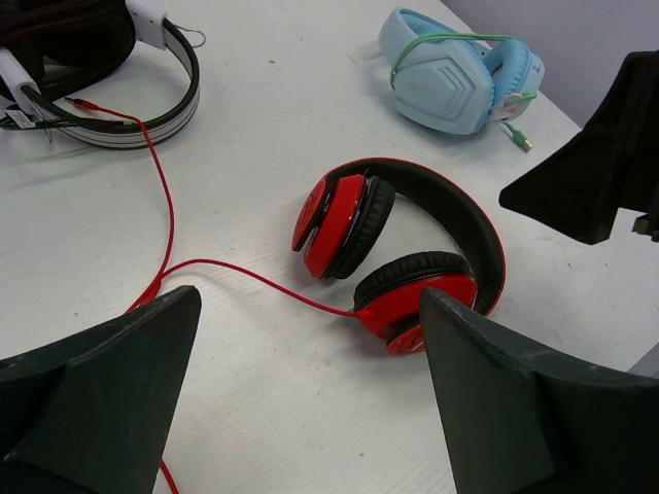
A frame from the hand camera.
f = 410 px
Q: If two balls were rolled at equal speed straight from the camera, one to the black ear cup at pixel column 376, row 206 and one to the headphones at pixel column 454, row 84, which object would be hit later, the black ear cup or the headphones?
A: the headphones
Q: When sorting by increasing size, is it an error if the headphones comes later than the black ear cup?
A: no
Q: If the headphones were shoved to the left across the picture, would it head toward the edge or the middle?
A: the middle
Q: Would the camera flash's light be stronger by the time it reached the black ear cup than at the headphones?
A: yes
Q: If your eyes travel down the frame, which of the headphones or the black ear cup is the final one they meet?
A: the black ear cup
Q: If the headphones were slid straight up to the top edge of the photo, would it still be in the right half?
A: yes
